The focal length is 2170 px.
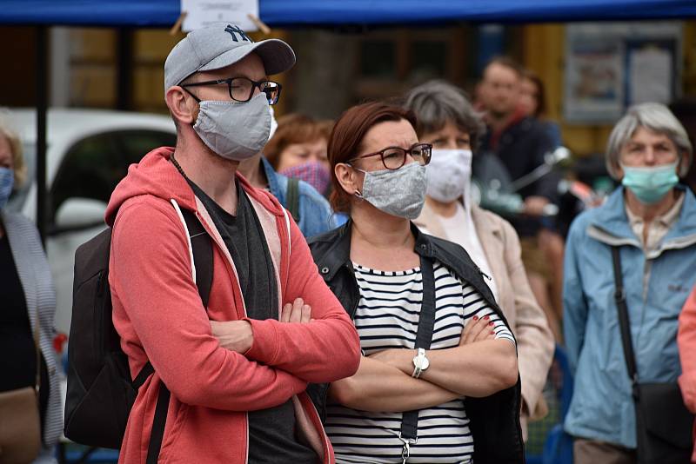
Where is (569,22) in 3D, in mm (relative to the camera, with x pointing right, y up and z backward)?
(991, 941, -9703)

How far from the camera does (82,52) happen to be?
961 inches

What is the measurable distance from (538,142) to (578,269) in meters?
5.30

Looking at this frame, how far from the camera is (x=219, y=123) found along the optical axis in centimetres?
580

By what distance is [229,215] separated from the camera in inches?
234

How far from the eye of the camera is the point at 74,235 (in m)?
13.4

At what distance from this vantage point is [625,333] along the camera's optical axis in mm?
9156

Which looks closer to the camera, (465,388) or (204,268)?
(204,268)

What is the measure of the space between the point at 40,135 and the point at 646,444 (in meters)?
3.34

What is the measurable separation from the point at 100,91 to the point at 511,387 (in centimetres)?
1823

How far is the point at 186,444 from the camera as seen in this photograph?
5.53 metres

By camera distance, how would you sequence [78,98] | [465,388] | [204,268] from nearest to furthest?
[204,268]
[465,388]
[78,98]

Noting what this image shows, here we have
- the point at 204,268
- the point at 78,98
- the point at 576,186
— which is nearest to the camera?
the point at 204,268

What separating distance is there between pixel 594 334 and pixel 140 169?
3.95 meters

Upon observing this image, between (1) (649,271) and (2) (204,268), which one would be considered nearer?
(2) (204,268)

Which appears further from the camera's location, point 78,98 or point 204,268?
point 78,98

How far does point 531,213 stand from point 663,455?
19.6 ft

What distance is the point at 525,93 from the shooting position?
15.8m

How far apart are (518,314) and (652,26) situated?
14.0 meters

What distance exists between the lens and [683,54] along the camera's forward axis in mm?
22219

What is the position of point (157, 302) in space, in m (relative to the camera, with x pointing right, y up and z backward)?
(-0.47, -0.18, -5.40)

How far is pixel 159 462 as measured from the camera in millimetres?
5500

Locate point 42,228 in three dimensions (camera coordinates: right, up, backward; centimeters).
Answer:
(-147, 1, -1042)
